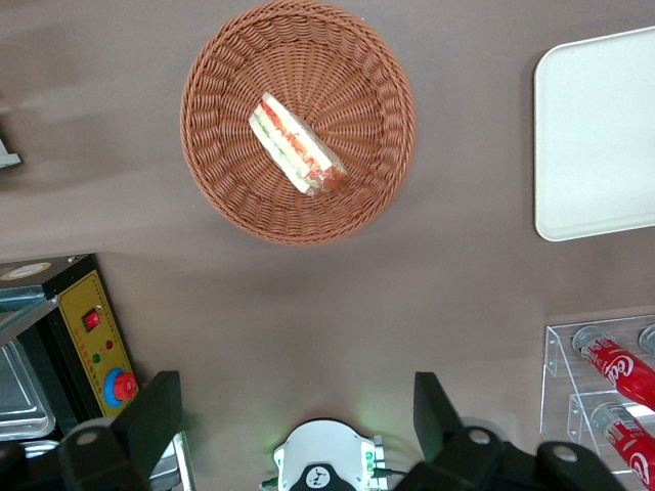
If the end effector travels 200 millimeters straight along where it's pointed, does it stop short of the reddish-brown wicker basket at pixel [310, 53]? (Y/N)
Y

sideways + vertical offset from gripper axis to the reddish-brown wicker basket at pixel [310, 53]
left by 11 millimeters, up by 241 millimeters

